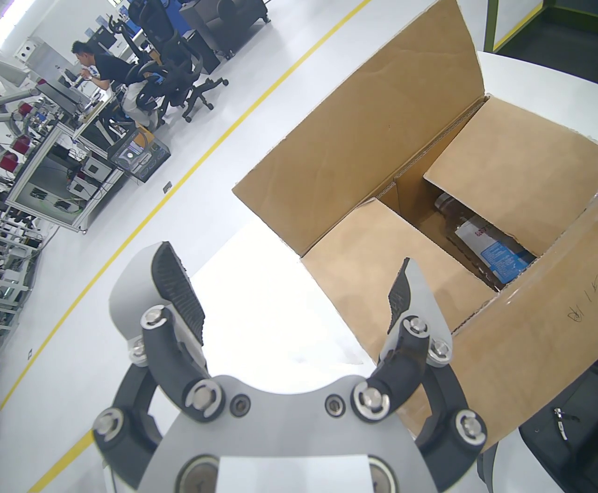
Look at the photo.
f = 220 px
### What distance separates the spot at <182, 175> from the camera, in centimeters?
Approximately 209 cm.

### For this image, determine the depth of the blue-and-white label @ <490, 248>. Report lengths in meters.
Around 0.27 m.

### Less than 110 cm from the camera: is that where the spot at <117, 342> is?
No.

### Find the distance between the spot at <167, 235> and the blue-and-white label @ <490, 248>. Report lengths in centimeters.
About 202 cm, straight-line.

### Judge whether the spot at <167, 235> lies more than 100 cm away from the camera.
Yes.

